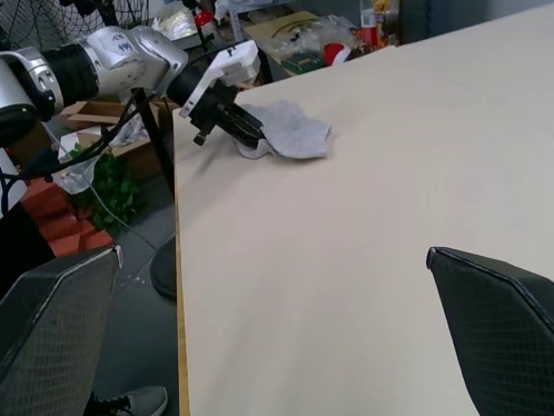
Work out how far the spot at pixel (x=548, y=312) is from the camera's viewpoint.
Answer: 69 millimeters
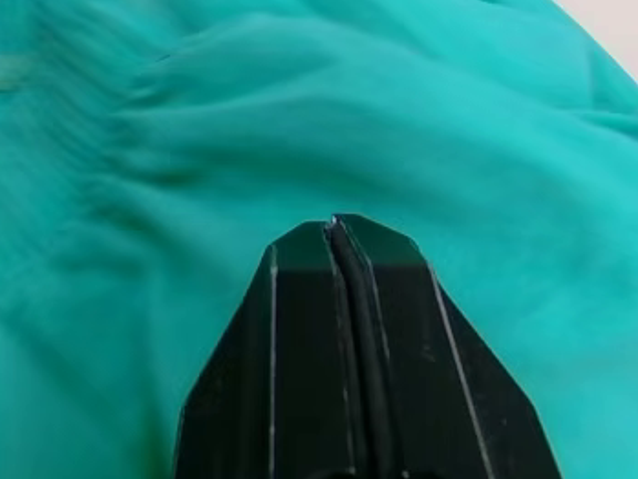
Work out how far the spot at pixel (x=543, y=39) is from the camera's viewpoint.
Answer: 150 millimeters
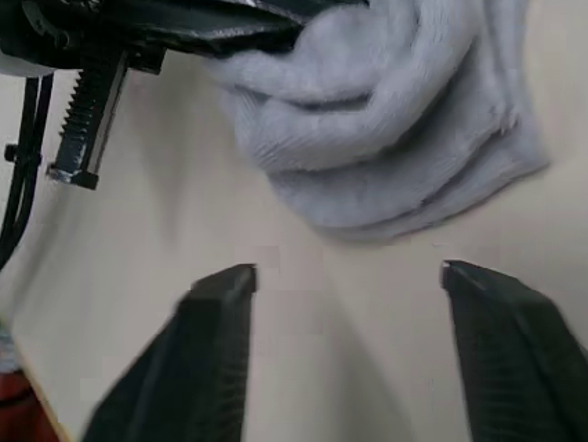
Work out how far the spot at pixel (x=354, y=187) is from the camera's viewpoint.
Answer: 127 millimeters
